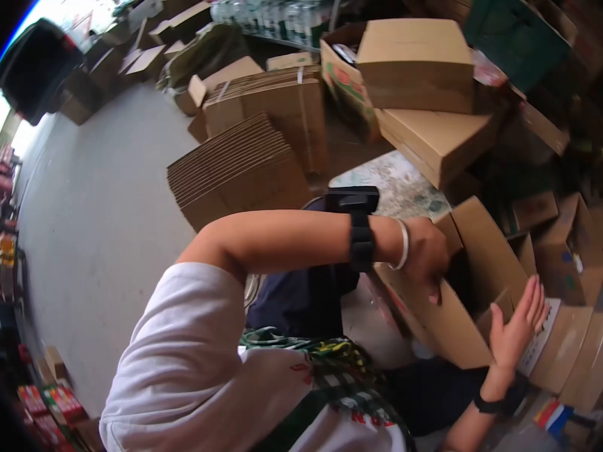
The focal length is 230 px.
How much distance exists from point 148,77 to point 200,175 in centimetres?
132.3

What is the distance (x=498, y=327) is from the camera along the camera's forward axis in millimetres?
236

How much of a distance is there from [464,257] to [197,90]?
1067 mm

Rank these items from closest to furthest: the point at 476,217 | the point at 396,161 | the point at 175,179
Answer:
the point at 476,217 < the point at 396,161 < the point at 175,179

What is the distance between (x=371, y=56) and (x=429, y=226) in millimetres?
400

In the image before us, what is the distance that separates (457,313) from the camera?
0.25 metres

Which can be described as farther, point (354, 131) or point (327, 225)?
point (354, 131)

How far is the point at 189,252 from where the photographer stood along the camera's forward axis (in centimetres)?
23.2

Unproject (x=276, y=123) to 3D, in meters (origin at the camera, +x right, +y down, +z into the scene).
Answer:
(-0.091, -0.356, 0.751)

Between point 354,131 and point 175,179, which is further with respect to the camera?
point 354,131

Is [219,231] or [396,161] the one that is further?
[396,161]

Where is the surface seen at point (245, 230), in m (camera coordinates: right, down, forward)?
(-0.060, 0.005, 0.241)

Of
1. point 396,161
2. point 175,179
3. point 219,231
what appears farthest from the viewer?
point 175,179

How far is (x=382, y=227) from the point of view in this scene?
0.801ft

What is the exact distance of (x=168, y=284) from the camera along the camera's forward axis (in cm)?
18.7

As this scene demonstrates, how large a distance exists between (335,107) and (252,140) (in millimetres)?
382

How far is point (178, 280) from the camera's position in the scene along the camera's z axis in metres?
0.19

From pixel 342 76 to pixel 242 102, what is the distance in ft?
1.12

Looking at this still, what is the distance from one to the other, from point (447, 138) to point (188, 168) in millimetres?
762

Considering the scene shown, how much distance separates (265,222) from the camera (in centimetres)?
24.7

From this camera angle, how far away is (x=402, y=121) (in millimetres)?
483

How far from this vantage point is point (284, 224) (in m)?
0.25

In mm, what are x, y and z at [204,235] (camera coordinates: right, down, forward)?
(-107, 11, 240)
